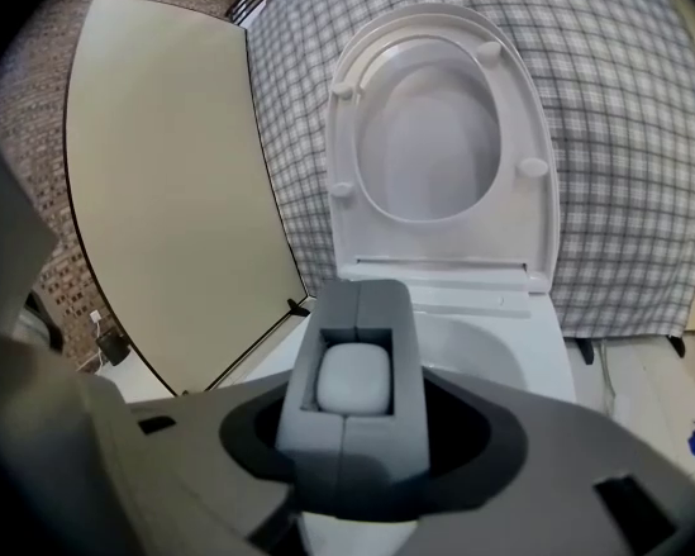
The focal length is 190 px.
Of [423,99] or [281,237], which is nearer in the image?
[423,99]

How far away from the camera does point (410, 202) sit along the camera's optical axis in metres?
0.33

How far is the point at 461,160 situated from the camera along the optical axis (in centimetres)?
25.1

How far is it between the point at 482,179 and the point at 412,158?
129 millimetres

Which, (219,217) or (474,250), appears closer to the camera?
(474,250)

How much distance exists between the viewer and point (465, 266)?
0.870 ft

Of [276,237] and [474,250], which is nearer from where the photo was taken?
[474,250]

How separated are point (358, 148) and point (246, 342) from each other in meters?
0.98

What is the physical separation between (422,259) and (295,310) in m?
0.96

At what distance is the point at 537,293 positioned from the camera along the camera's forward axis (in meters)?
0.20

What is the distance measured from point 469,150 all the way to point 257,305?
1.05 meters

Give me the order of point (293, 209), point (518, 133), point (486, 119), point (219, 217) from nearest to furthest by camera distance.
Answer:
point (518, 133), point (486, 119), point (219, 217), point (293, 209)

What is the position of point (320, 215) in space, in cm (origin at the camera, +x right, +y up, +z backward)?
(-11.9, 27.0, -81.2)

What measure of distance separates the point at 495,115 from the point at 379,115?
209 millimetres

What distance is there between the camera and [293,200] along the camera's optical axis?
91.1 centimetres

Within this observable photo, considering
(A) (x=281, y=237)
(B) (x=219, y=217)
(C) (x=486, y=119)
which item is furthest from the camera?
(A) (x=281, y=237)

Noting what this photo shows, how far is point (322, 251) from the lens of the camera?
0.93m

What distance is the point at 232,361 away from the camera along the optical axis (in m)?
0.83

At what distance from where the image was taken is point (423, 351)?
0.29 m

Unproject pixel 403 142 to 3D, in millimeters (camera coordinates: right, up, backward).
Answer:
(97, 249, -294)

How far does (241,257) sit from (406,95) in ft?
3.00

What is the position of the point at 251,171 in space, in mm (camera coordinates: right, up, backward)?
(-510, 544, -873)

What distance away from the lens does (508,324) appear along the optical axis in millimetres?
188
